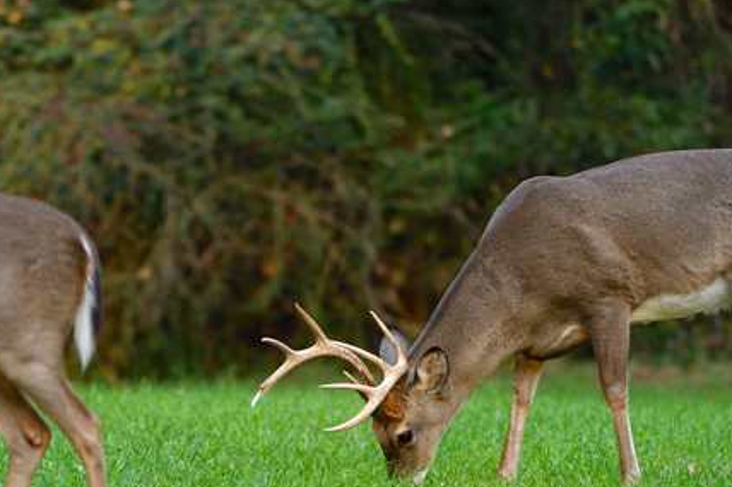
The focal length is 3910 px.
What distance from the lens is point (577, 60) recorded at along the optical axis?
36.7 metres

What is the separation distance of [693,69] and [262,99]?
5409 mm

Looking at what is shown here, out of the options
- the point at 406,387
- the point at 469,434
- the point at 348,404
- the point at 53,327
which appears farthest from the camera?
the point at 348,404

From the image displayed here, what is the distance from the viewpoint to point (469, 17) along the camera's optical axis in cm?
3823

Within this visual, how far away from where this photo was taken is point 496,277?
55.8 ft

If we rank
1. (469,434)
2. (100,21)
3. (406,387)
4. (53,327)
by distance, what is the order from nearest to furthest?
(53,327) < (406,387) < (469,434) < (100,21)

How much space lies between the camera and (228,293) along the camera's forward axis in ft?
111

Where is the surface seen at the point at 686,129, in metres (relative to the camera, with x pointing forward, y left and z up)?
(34.50, -2.82, 1.01)

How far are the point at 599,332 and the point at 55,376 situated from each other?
16.7ft

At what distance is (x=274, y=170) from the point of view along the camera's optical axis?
110 feet

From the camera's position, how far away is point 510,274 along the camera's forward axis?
16971 mm

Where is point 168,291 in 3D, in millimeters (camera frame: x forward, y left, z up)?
(32783, 1659, -402)

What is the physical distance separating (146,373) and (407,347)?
16880 millimetres

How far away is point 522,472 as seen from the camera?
17.6m

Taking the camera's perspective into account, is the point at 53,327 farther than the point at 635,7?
No

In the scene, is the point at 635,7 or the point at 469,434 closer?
the point at 469,434

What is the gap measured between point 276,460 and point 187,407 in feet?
15.9

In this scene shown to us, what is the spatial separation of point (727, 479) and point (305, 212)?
1565 centimetres

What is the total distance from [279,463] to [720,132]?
19.3 metres

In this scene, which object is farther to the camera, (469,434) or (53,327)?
(469,434)

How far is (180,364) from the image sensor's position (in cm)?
3437

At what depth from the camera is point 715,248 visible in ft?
55.1

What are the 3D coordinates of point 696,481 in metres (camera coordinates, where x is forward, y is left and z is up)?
(17.14, -1.45, -1.04)
